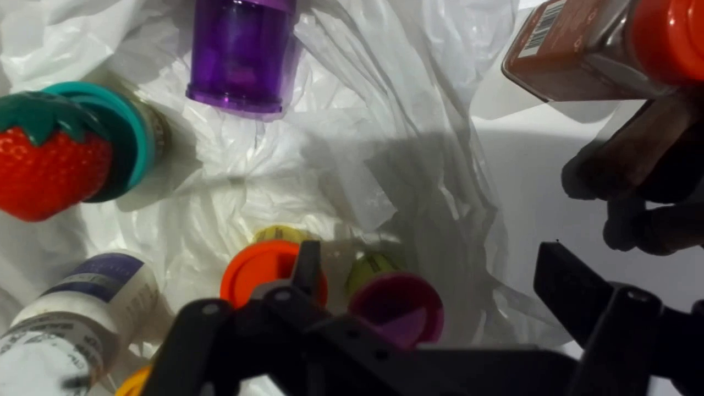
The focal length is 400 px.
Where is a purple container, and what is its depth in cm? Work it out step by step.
Position in the image: (239, 57)
Edges: (192, 49), (296, 60)
Size in the image = sqrt((296 - 192)^2 + (60 - 49)^2) = 105 px
Real size: about 5.0 cm
Distance = focal length * real size / size in the image = 400 * 5.0 / 105 = 19.0 cm
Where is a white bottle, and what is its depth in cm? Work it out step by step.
Position in the image: (110, 296)
Edges: (37, 298), (113, 364)
Size in the image = sqrt((113 - 37)^2 + (364 - 298)^2) = 101 px
Real size: about 4.4 cm
Distance = focal length * real size / size in the image = 400 * 4.4 / 101 = 17.4 cm
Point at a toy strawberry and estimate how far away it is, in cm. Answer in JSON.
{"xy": [52, 159], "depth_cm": 13.6}
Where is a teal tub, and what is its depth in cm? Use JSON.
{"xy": [141, 140], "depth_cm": 17.0}
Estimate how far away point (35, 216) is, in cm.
15.0
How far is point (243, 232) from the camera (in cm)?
23.0
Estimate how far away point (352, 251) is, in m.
0.240
